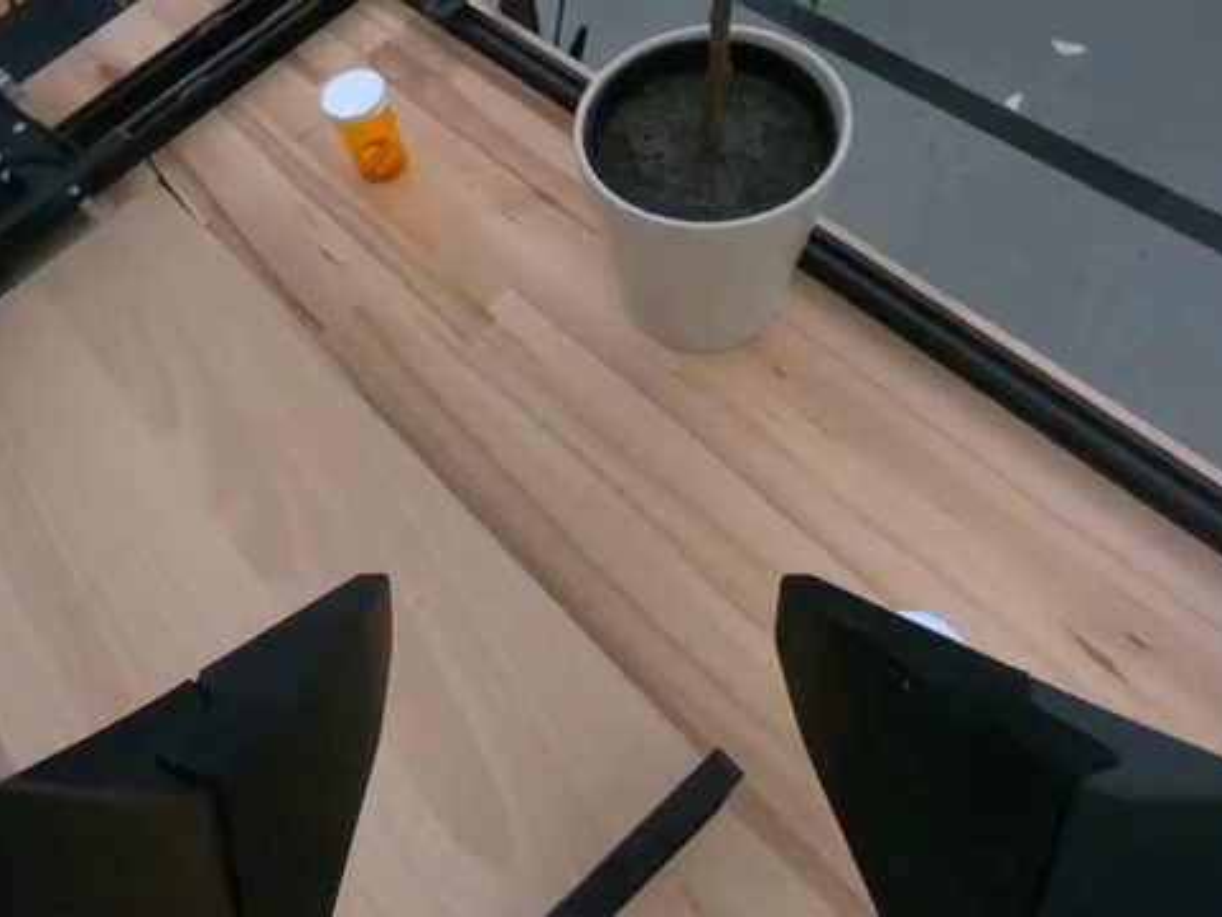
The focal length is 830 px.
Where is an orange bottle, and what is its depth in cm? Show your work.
Location: (355, 92)
Edge pixels: (346, 72), (383, 183)
Size in pixels = sqrt((383 - 346)**2 + (183 - 72)**2) = 117 px
Physical size ~ 7.8 cm
Depth = focal length * physical size / size in pixels = 830 * 7.8 / 117 = 55.3 cm
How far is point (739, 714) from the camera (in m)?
0.416
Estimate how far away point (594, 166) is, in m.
0.408
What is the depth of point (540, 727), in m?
0.283
